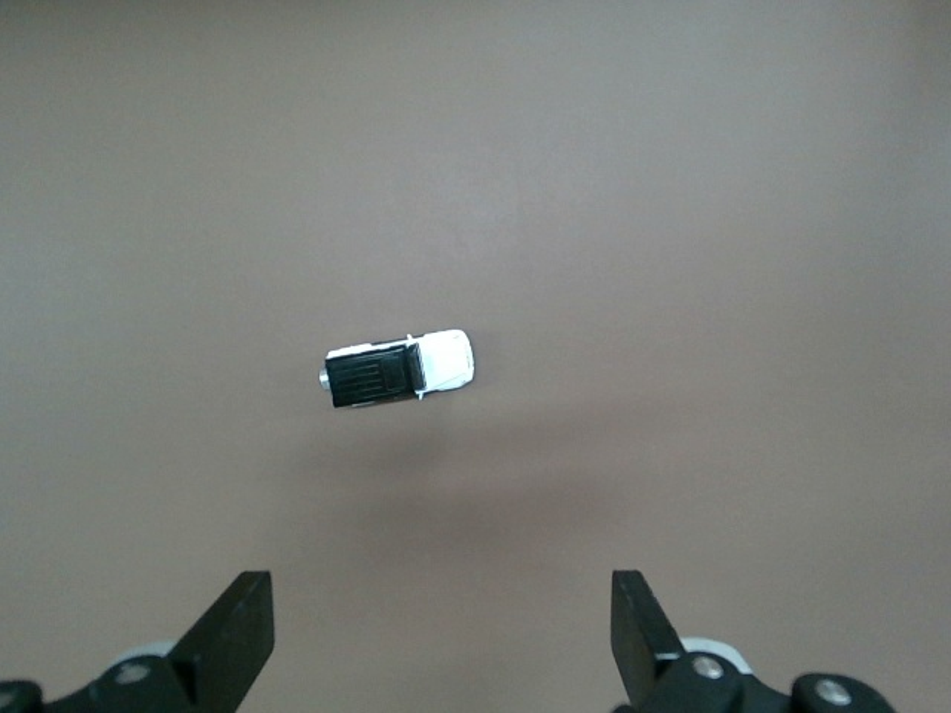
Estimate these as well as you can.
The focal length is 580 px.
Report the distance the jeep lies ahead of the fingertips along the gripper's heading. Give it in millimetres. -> The along-axis distance from the fingertips to the jeep works out to 327 millimetres.
